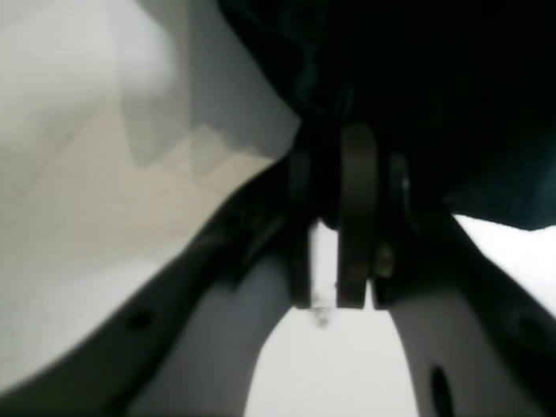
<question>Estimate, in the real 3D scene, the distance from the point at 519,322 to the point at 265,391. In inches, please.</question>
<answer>3.1 in.</answer>
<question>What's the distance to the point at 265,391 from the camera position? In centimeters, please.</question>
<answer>12.1 cm.</answer>
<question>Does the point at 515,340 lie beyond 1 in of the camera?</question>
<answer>Yes.</answer>
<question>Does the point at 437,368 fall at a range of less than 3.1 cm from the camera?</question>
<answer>No.</answer>
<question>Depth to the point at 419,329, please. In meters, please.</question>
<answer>0.082 m.</answer>
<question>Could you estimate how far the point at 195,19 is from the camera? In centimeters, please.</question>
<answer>9.8 cm.</answer>
